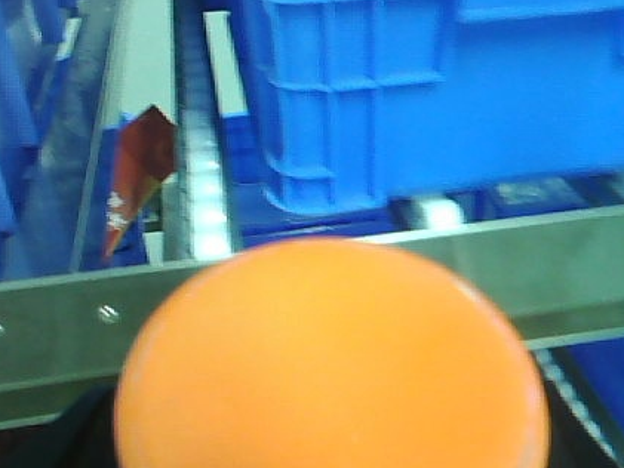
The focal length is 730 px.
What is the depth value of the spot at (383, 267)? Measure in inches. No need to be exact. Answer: 4 in
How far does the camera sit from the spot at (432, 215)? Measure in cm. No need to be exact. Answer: 46 cm
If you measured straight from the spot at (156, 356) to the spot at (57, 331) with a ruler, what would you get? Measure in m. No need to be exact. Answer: 0.32 m
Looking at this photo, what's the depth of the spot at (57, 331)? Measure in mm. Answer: 385 mm
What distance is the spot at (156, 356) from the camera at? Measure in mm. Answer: 86 mm
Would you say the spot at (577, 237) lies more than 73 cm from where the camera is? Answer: nope
